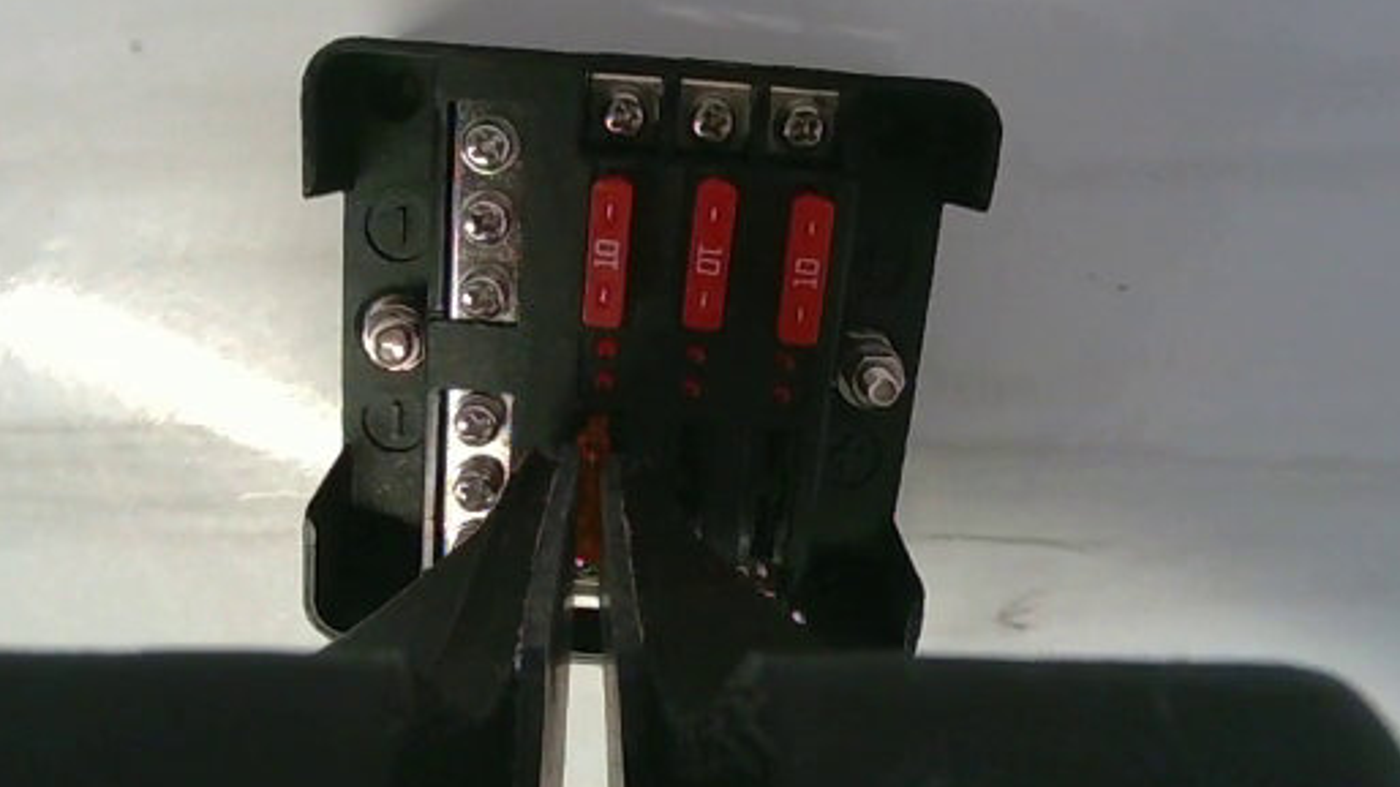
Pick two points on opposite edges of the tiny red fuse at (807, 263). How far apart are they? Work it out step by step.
True size ≈ 2.0 cm
Opposite edges: (798, 343), (815, 194)
Size in pixels = √((815 - 798)² + (343 - 194)²) = 150 px
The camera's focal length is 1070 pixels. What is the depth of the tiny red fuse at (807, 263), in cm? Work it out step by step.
Depth = focal length × true size / size in pixels = 1070 × 2.0 / 150 = 14.3 cm
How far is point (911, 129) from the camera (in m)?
0.14
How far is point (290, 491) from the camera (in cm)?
18.4
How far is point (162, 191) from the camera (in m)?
0.17
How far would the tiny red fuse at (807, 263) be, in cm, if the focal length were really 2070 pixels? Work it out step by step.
Depth = focal length × true size / size in pixels = 2070 × 2.0 / 150 = 27.6 cm
